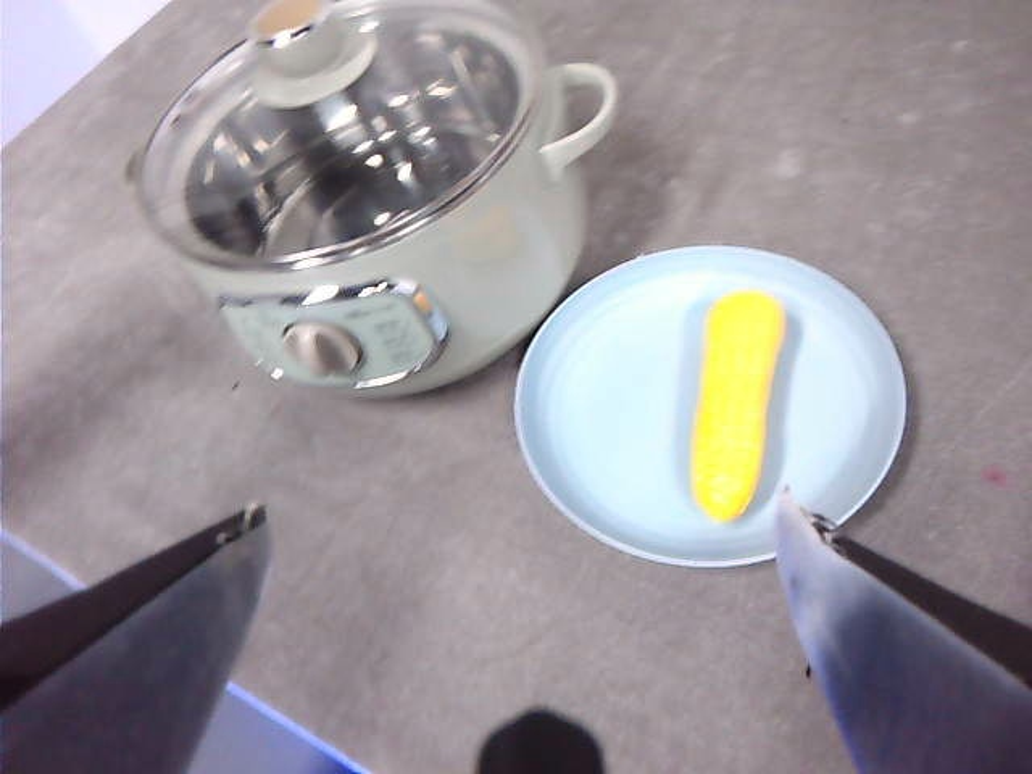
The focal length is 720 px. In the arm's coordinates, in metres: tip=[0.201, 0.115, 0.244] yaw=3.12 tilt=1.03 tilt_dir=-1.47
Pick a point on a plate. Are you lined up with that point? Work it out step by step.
Plate: pixel (613, 405)
Going straight down, the gripper lands at: (629, 766)
Offset right in the image ≈ 0.006 m (measured in the arm's xy plane; from this camera angle, the point appears left of the landing spot)
Offset up in the image ≈ 0.183 m
Image right, in the arm's axes = (cos(yaw), sin(yaw)) = (cos(3.12), sin(3.12)) = (-1.000, 0.022)
Image up, in the arm's axes = (-sin(yaw), cos(yaw)) = (-0.022, -1.000)
Move = offset right · image right + offset up · image up = 0.006 · (-1.000, 0.022) + 0.183 · (-0.022, -1.000) = (-0.010, -0.183) m
Target = tip + move = (0.201, 0.115) + (-0.010, -0.183) = (0.191, -0.068) m
Distance to move = √((-0.010)² + (-0.183)²) = 0.183 m
Lined up (within 0.02 m)? 0.183 ≥ 0.02, so no
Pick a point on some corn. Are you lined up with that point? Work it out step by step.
Corn: pixel (737, 405)
Going straight down, the gripper lands at: (629, 766)
Offset right in the image ≈ 0.070 m
Offset up in the image ≈ 0.154 m
Image right, in the arm's axes = (cos(yaw), sin(yaw)) = (cos(3.12), sin(3.12)) = (-1.000, 0.022)
Image up, in the arm's axes = (-sin(yaw), cos(yaw)) = (-0.022, -1.000)
Move = offset right · image right + offset up · image up = 0.070 · (-1.000, 0.022) + 0.154 · (-0.022, -1.000) = (-0.073, -0.152) m
Target = tip + move = (0.201, 0.115) + (-0.073, -0.152) = (0.128, -0.037) m
Distance to move = √((-0.073)² + (-0.152)²) = 0.169 m
Lined up (within 0.02 m)? 0.169 ≥ 0.02, so no
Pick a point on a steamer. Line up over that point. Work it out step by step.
Steamer: pixel (486, 242)
Going straight down, the gripper lands at: (629, 766)
Offset right in the image ≈ -0.048 m
Offset up in the image ≈ 0.224 m
Image right, in the arm's axes = (cos(yaw), sin(yaw)) = (cos(3.12), sin(3.12)) = (-1.000, 0.022)
Image up, in the arm's axes = (-sin(yaw), cos(yaw)) = (-0.022, -1.000)
Move = offset right · image right + offset up · image up = -0.048 · (-1.000, 0.022) + 0.224 · (-0.022, -1.000) = (0.043, -0.225) m
Target = tip + move = (0.201, 0.115) + (0.043, -0.225) = (0.244, -0.110) m
Distance to move = √(0.043² + (-0.225)²) = 0.229 m
Lined up before the move (within 0.02 m)? 0.229 ≥ 0.02, so no
